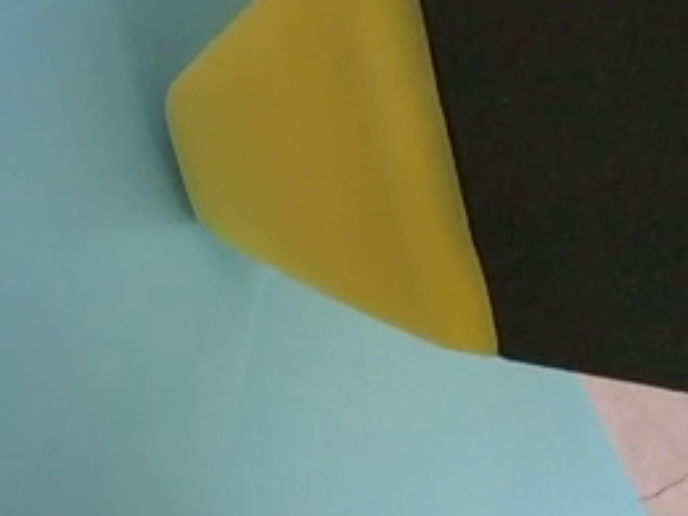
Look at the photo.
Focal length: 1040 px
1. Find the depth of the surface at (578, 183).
Estimated at 74mm.
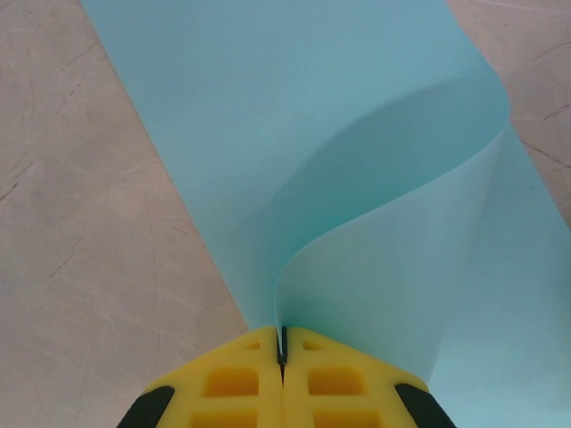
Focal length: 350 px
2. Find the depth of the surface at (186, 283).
Estimated at 105mm.
